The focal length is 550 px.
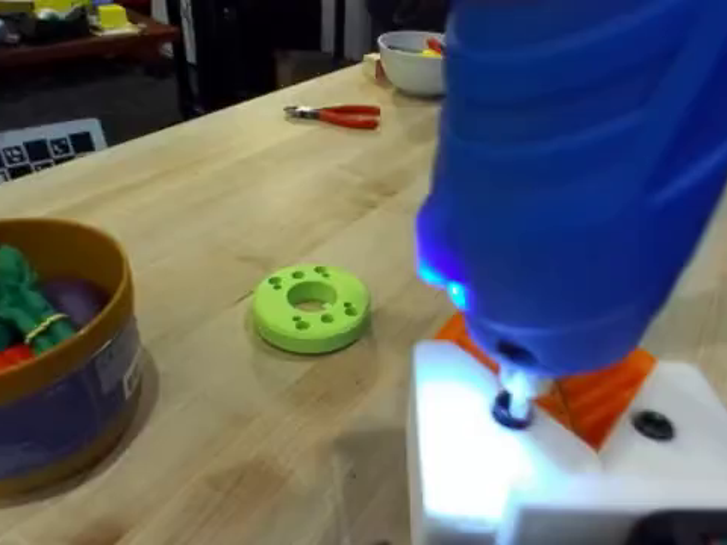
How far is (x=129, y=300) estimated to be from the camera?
0.299m

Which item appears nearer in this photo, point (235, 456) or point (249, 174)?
point (235, 456)

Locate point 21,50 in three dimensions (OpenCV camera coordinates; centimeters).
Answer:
(-76.0, -49.5, 127.2)

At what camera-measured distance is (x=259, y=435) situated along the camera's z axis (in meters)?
0.339

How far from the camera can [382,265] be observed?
19.26 inches

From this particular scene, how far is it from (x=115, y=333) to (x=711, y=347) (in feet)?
1.387

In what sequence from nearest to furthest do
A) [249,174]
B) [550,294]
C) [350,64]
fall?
[550,294] → [249,174] → [350,64]

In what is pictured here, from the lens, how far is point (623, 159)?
0.270 ft

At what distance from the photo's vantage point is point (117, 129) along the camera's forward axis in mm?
2940

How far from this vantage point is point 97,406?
0.290 meters

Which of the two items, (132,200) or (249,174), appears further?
(249,174)

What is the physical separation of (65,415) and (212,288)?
18.7 cm

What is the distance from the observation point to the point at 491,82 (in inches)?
3.39

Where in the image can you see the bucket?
(14,364)

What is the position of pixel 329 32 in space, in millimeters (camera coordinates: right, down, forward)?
(-152, -1086, 2519)

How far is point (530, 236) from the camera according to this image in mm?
93

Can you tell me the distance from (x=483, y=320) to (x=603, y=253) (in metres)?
0.031

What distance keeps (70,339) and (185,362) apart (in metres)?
0.129
